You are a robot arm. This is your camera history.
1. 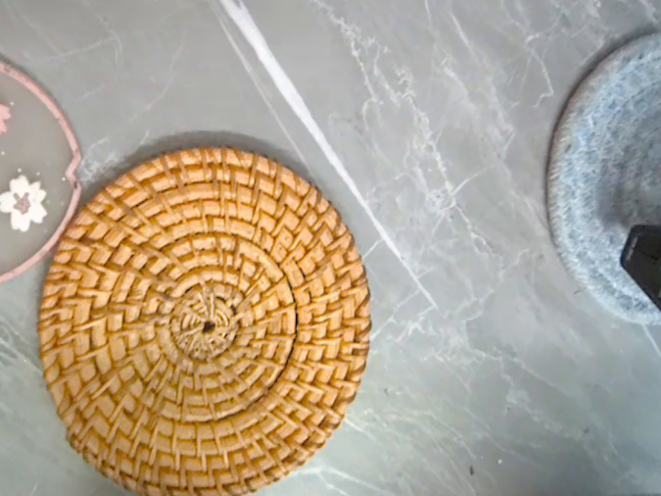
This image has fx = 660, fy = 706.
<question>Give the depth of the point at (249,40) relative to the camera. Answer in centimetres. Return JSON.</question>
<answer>{"estimate_cm": 21.0}</answer>
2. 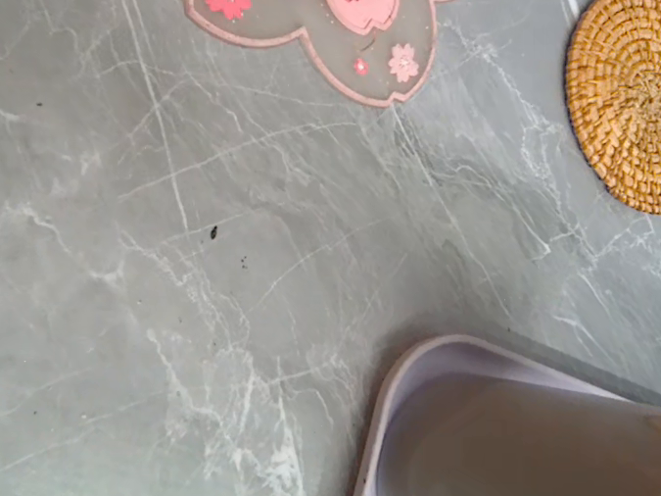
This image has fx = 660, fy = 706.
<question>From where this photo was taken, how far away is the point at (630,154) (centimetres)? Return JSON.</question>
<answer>{"estimate_cm": 33.1}</answer>
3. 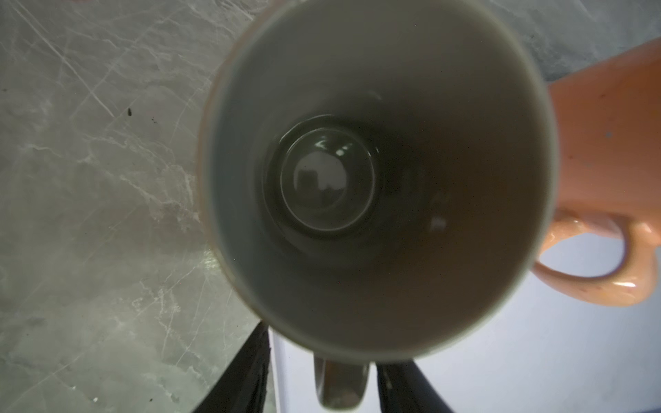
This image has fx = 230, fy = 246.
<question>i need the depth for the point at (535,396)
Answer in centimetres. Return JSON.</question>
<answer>{"estimate_cm": 19.3}</answer>
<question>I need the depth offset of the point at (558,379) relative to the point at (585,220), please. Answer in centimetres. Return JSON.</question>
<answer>{"estimate_cm": 7.5}</answer>
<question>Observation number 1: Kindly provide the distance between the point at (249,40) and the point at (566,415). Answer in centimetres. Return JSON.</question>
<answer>{"estimate_cm": 18.3}</answer>
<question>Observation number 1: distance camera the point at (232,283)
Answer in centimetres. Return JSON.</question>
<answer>{"estimate_cm": 21.5}</answer>
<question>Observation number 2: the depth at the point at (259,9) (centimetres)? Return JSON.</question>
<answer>{"estimate_cm": 24.8}</answer>
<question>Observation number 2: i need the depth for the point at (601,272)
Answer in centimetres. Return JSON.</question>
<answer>{"estimate_cm": 32.6}</answer>
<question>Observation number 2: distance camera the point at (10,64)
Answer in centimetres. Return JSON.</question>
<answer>{"estimate_cm": 20.7}</answer>
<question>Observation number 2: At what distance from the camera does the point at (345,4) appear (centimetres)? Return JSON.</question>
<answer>{"estimate_cm": 26.5}</answer>
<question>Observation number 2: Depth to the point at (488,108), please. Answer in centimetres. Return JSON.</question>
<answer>{"estimate_cm": 30.0}</answer>
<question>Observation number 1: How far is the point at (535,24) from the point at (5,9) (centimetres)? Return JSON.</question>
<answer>{"estimate_cm": 18.2}</answer>
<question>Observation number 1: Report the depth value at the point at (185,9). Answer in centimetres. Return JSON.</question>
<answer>{"estimate_cm": 20.2}</answer>
